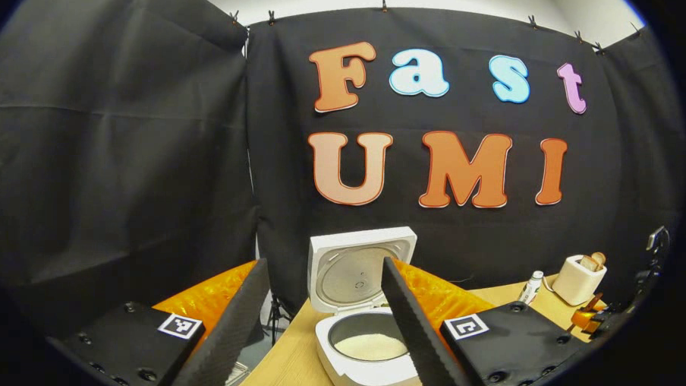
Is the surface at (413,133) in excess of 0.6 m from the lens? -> yep
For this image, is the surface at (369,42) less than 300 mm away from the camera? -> nope
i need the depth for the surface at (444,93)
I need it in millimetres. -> about 767 mm
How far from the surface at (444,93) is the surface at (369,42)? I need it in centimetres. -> about 37.4 cm
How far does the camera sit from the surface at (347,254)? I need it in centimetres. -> about 42.8 cm
